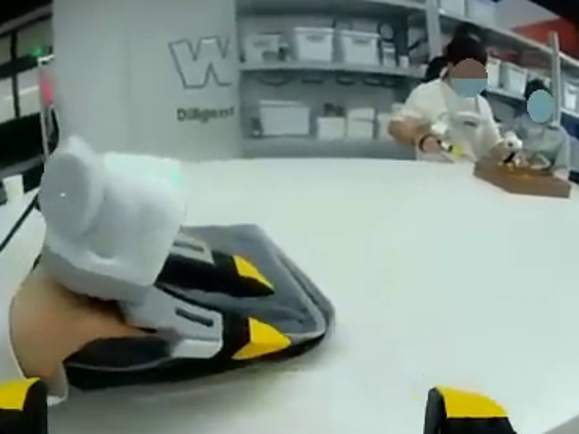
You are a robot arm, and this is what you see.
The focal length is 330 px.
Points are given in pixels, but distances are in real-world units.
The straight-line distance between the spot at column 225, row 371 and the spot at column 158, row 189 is 17.5 centimeters.
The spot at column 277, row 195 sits 76.4 centimeters from the camera.
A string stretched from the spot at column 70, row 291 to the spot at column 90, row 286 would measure 2.5 centimeters.
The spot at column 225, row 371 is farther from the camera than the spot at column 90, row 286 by 10.5 centimeters.
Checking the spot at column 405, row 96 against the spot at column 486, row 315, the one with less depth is the spot at column 486, row 315.
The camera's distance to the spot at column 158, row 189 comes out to 14.7 centimeters.
